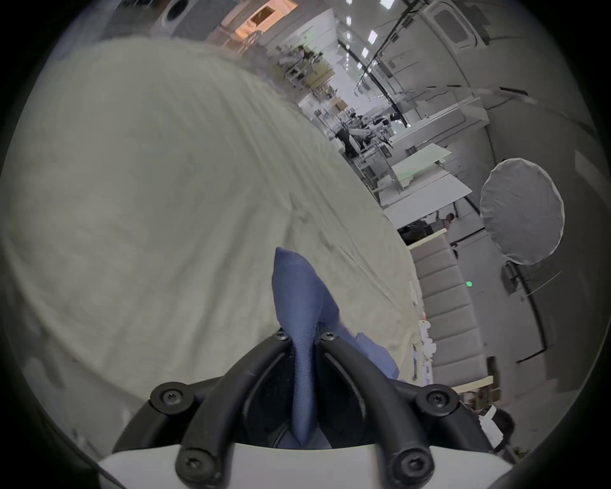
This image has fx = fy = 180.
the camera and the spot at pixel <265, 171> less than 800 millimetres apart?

Yep.

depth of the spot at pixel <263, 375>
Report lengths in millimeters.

61

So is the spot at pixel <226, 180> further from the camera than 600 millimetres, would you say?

Nope.

